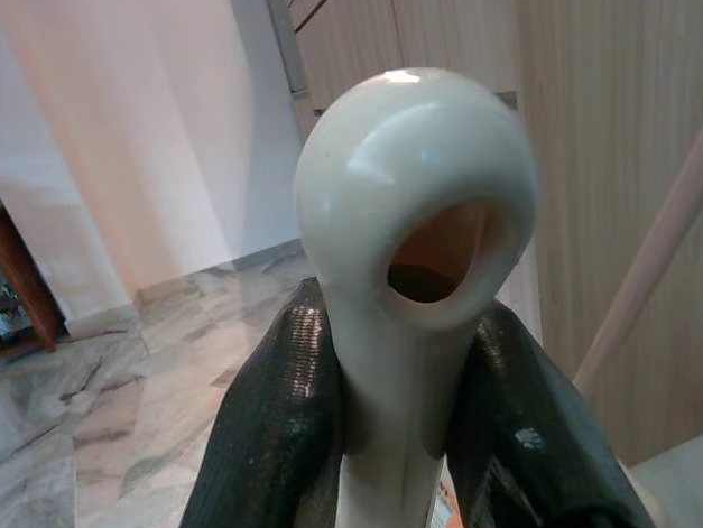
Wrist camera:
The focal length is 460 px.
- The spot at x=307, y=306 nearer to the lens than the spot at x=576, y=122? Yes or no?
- yes
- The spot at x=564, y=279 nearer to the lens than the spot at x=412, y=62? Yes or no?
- yes
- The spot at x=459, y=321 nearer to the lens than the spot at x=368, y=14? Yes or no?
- yes
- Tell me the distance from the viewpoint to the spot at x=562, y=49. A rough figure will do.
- 62 cm
